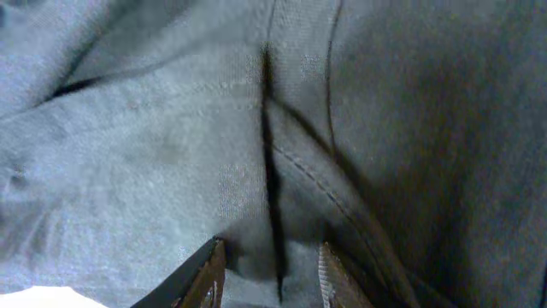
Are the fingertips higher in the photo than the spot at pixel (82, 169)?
No.
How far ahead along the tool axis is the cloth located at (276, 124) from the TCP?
~0.015 m.
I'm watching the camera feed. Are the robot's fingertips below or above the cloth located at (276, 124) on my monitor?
Below.
